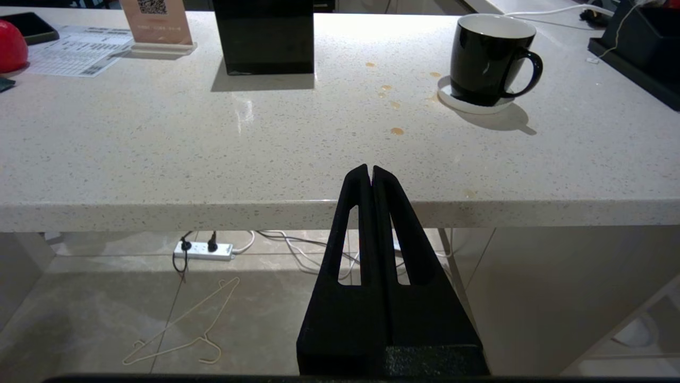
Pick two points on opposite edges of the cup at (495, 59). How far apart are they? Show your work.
True size ~ 10.6 cm
Endpoints: (451, 58), (542, 62)
Size in the image = sqrt((542 - 451)**2 + (62 - 58)**2) = 91 px
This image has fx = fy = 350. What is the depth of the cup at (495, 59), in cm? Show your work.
Depth = focal length * true size / size in the image = 350 * 10.6 / 91 = 40.8 cm
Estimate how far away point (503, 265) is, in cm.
88.4
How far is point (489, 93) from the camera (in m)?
0.45
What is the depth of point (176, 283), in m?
1.24
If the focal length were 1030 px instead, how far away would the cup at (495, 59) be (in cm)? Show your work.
Depth = focal length * true size / size in the image = 1030 * 10.6 / 91 = 120.0 cm
